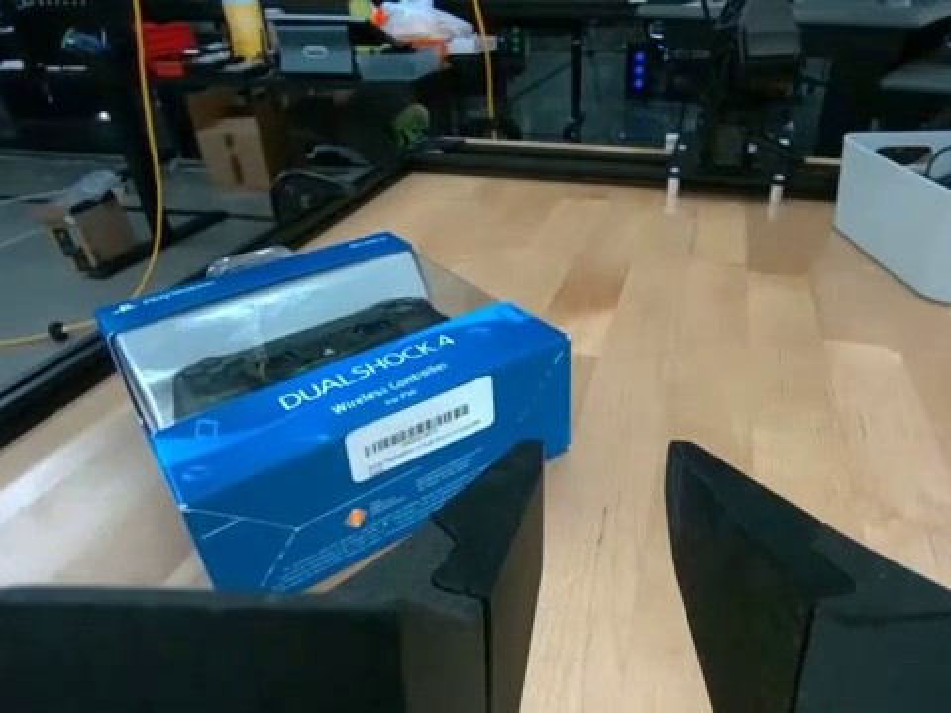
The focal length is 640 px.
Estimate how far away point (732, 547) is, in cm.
7.5
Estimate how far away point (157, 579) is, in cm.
26.3
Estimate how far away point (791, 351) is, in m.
0.417
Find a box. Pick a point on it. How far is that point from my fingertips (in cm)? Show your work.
Where the fingertips would meet: at (604, 475), depth ≈ 11.0 cm
Box: at (316, 454), depth ≈ 23.5 cm
Forward = object depth - fingertip depth = 23.5 - 11.0 = 12.5 cm
Right of the fingertips ≈ -9.4 cm
Down from the fingertips ≈ 1.4 cm
Straight-line distance = sqrt(forward^2 + right^2 + down^2) = sqrt(12.5^2 + (-9.4)^2 + 1.4^2) = 15.7 cm
